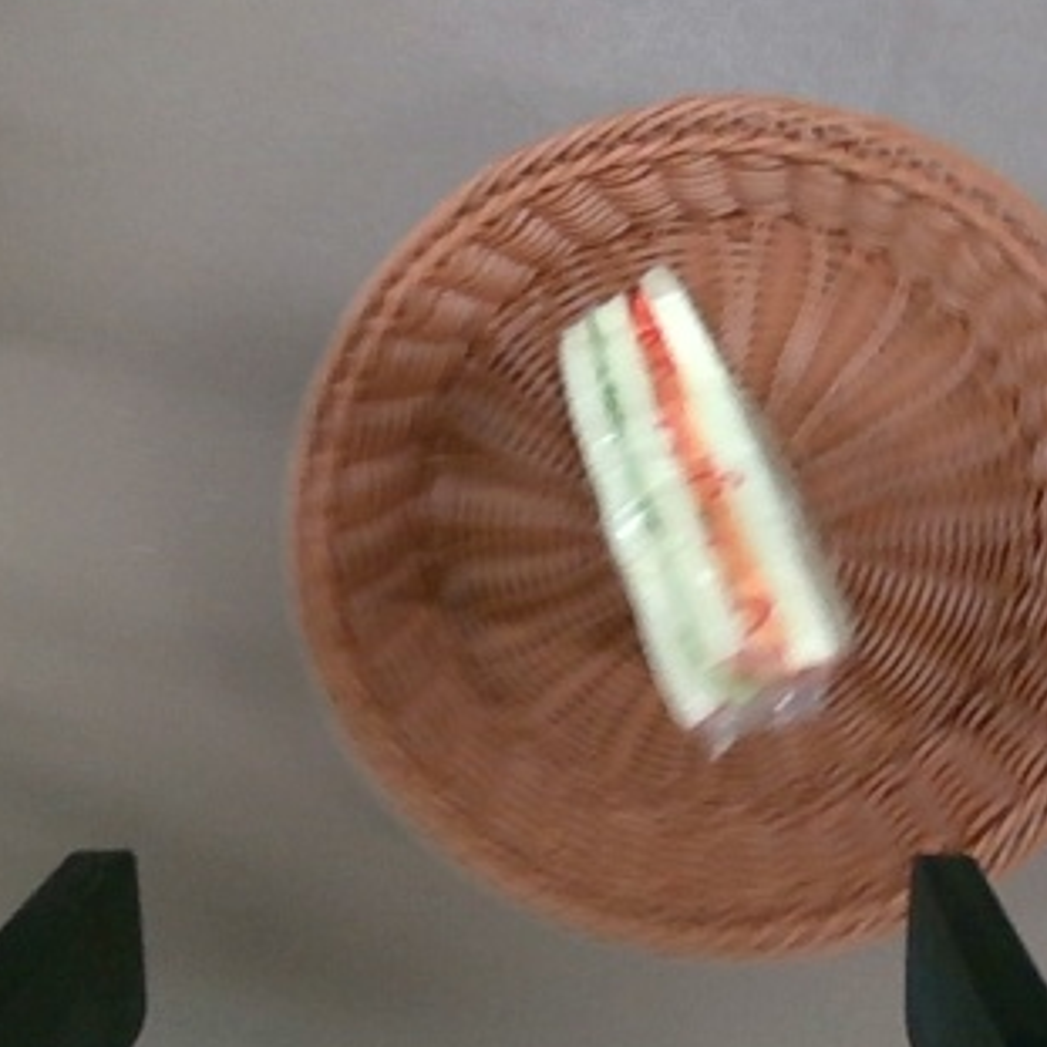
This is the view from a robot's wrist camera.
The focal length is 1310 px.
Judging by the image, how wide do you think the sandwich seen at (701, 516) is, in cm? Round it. Maybe 6cm.
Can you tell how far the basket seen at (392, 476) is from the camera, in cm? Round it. Roughly 46cm.
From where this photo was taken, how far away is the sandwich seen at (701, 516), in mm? Somewhere near 381mm.
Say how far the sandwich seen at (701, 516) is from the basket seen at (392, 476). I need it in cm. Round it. The distance is about 13cm.
